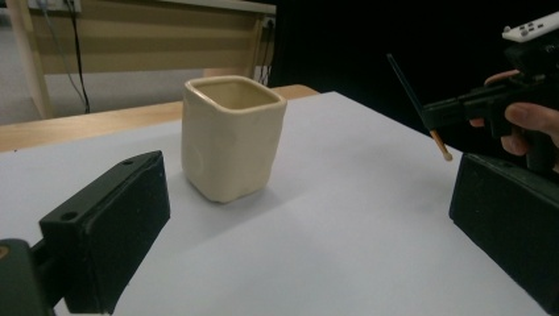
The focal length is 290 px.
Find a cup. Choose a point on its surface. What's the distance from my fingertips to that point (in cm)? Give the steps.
Where the fingertips would meet: pixel (305, 163), depth ≈ 11.2 cm
Cup: pixel (237, 146), depth ≈ 25.7 cm
Ahead = object depth - fingertip depth = 25.7 - 11.2 = 14.5 cm
Right of the fingertips ≈ -4.7 cm
Down from the fingertips ≈ -1.2 cm
Distance = √(ahead² + right² + down²) = √(14.5² + (-4.7)² + (-1.2)²) = 15.3 cm
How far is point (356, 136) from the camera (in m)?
0.51
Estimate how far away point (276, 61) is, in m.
1.64
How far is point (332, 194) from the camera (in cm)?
35.5
